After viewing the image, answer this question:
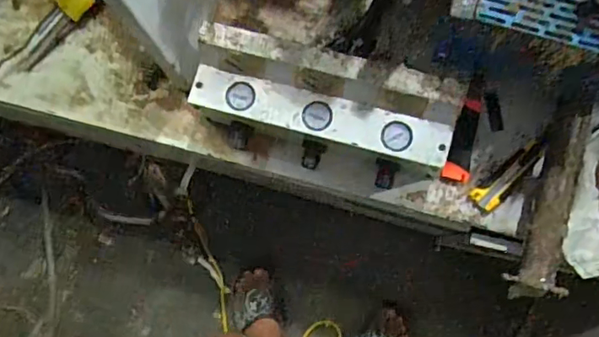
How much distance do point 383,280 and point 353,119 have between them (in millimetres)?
708

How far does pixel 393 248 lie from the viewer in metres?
1.357

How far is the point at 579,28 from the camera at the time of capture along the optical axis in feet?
1.876

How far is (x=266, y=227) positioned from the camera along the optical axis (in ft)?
4.723

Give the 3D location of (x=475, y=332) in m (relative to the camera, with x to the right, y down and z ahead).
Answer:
(0.415, 0.387, 1.321)

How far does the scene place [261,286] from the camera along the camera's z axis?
1417 millimetres

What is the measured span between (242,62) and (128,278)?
92.9 centimetres

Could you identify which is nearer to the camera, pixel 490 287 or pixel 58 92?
pixel 58 92

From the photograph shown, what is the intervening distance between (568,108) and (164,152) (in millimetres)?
1005

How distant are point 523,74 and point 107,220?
1.116 meters

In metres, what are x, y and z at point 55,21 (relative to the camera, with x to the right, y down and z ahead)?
(-0.399, -0.241, 0.916)

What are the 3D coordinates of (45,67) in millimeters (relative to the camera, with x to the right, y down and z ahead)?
(-418, -166, 923)

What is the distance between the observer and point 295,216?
1.426 m

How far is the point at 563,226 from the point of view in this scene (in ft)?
2.402

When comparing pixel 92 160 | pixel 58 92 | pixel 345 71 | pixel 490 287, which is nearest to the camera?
pixel 345 71

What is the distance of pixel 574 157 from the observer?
29.01 inches

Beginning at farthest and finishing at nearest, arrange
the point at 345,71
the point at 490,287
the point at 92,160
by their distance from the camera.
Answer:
the point at 92,160 > the point at 490,287 > the point at 345,71

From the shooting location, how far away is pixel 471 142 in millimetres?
824

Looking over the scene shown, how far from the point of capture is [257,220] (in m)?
1.444

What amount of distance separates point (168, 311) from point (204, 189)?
0.345 m

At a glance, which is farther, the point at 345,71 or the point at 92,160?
the point at 92,160

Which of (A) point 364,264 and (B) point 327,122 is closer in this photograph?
(B) point 327,122

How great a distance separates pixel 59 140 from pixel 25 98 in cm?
57.9
